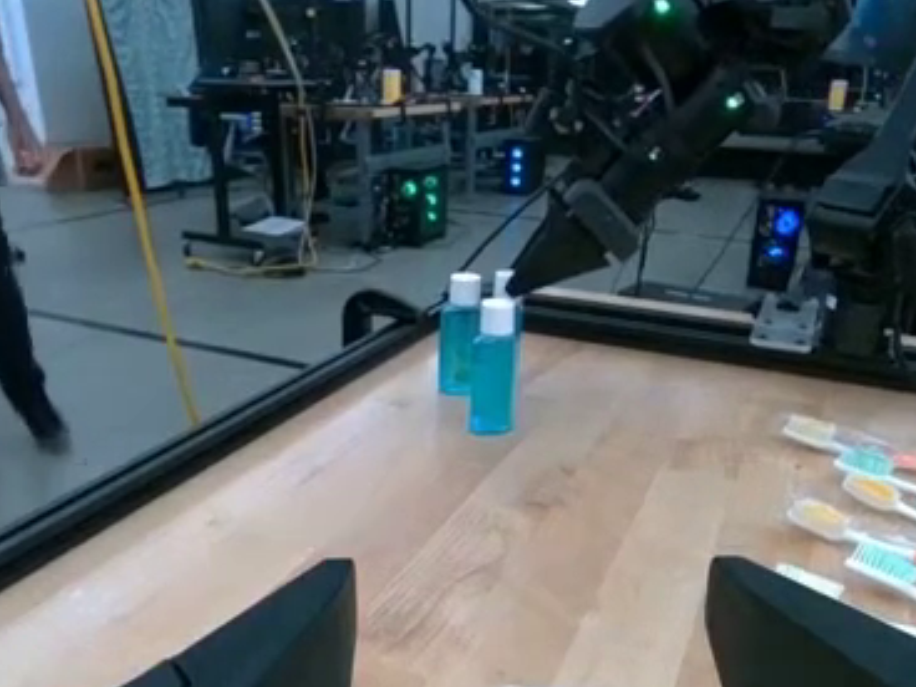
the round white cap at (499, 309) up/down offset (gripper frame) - down 0.04 meters
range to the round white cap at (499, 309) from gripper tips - 0.42 meters
